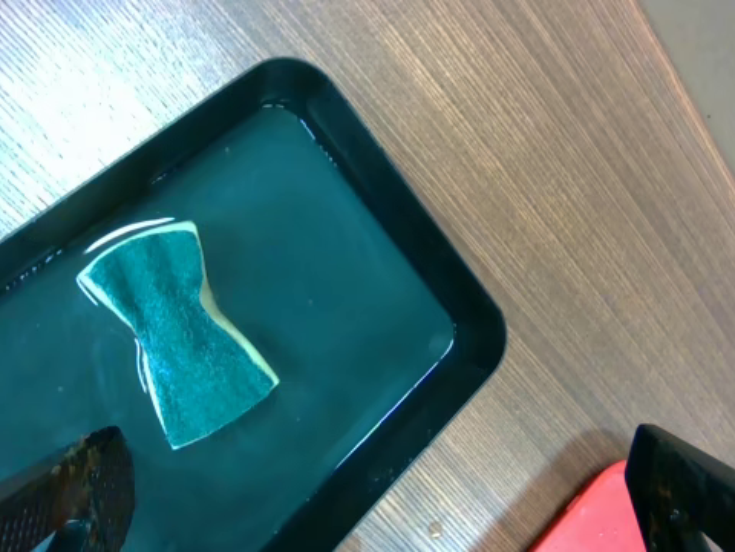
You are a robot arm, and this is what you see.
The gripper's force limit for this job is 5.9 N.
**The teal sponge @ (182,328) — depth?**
Approximately 21.5 centimetres.

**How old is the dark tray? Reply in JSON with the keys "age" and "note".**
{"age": null, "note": "The tray's age can't be told from the photo."}

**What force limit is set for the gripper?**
5.9 N

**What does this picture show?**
A teal sponge with pale edges sits in a dark tray on a wood-grain surface, with black gripper fingers at the bottom corners and part of a red object at the lower right.

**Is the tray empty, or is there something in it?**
The tray isn't empty, as it has something lying in it.

